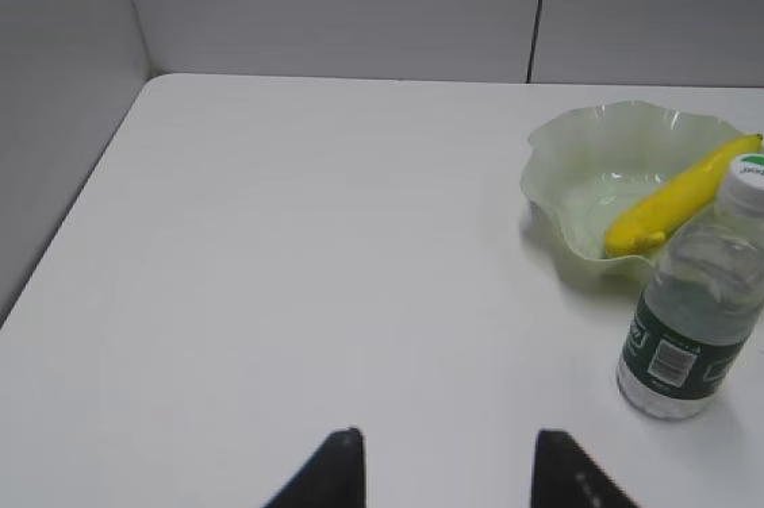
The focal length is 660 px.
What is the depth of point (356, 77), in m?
0.696
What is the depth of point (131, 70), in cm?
64.2
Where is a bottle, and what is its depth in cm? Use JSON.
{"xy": [697, 311], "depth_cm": 34.7}
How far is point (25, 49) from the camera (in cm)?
47.9
